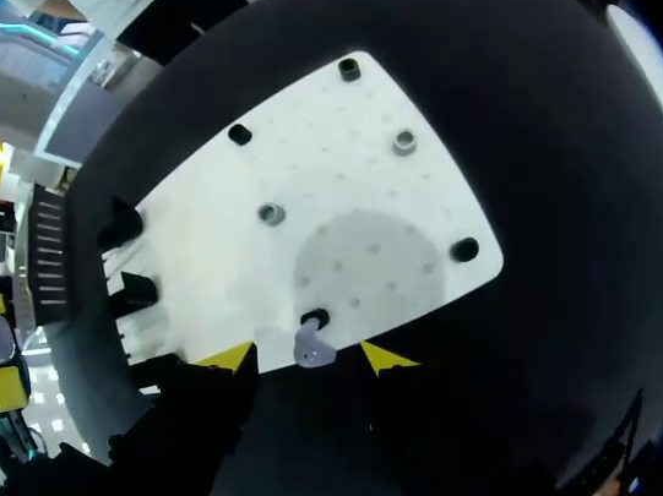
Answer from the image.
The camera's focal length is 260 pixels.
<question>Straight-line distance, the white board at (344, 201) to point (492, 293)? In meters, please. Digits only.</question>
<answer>0.089</answer>
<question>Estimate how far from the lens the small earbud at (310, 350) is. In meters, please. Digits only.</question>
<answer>0.101</answer>
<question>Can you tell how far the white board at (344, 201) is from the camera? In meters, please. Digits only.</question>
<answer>0.129</answer>
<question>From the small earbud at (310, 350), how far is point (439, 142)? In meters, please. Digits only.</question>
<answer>0.118</answer>
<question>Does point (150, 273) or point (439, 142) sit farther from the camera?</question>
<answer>point (150, 273)</answer>
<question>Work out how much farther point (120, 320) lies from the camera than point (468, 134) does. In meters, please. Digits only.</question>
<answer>0.057</answer>
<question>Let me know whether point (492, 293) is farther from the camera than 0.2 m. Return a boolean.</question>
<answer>false</answer>
